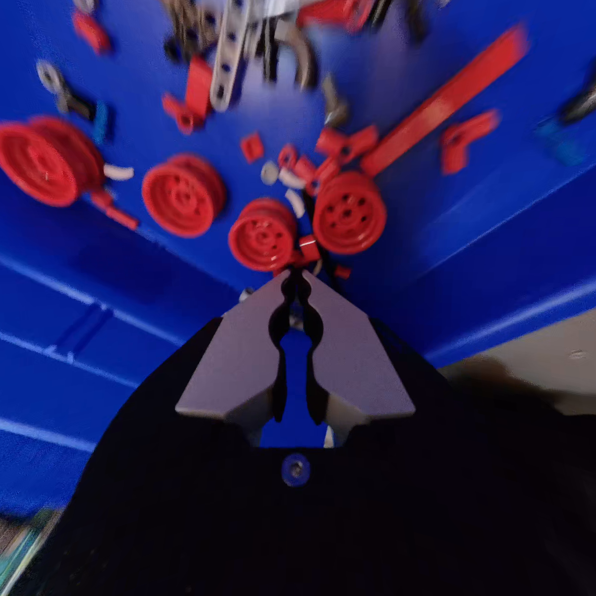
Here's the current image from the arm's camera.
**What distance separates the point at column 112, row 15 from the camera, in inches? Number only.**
3.3

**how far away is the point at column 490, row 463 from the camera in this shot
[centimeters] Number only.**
5.5

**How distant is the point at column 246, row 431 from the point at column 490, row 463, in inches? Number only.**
2.3

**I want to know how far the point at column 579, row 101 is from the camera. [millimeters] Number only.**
85

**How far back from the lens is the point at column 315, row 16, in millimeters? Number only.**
78

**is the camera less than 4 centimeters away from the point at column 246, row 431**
no

